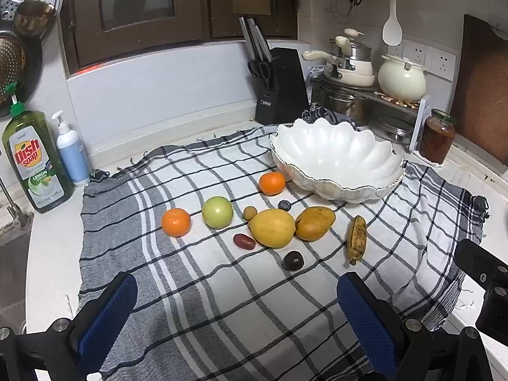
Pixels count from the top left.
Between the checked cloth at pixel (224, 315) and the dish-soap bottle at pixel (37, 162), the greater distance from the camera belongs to the dish-soap bottle.
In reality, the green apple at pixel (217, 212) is 4.8 cm wide.
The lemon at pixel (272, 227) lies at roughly 32.0 cm from the camera.
